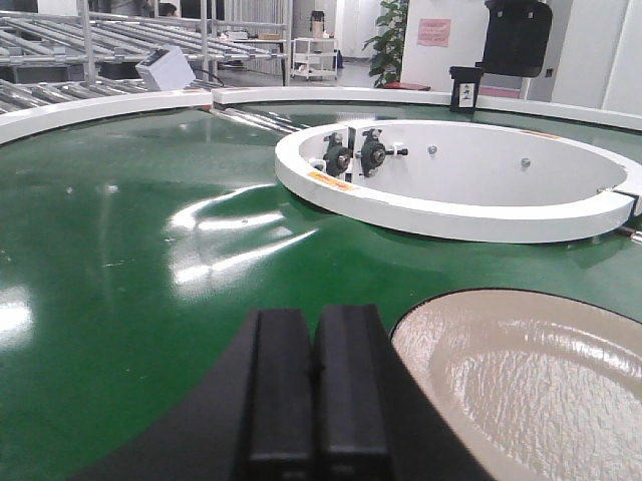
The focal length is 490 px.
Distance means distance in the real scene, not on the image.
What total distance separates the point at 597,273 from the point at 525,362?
244 millimetres

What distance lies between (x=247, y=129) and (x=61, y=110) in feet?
1.208

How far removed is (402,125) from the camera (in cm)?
105.7

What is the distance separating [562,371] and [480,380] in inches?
2.33

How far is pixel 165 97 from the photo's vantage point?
4.000ft

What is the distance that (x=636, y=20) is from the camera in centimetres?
272.2

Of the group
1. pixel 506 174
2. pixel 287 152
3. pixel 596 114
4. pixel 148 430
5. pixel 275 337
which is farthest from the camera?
pixel 596 114

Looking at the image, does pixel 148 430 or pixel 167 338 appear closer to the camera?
pixel 148 430

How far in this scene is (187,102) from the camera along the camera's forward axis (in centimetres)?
126.0

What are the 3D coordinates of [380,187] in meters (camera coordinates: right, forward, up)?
(0.156, 1.079, 0.072)

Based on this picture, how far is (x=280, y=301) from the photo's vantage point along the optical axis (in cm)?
44.0

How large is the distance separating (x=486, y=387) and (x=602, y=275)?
283mm

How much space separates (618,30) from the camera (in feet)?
9.141

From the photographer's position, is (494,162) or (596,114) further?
(596,114)

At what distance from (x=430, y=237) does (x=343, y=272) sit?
14.4 centimetres

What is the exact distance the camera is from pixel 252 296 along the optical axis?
0.446 m

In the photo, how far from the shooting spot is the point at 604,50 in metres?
2.856

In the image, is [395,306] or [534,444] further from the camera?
[395,306]

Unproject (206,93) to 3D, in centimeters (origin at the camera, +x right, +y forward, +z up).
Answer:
(-26.8, 129.1, 33.2)

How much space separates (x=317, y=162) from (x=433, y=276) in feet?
1.502

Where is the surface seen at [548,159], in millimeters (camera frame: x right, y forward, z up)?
(470, 981, 121)

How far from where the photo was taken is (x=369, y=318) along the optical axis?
0.360ft

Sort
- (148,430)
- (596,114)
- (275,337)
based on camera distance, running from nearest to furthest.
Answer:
(148,430) < (275,337) < (596,114)
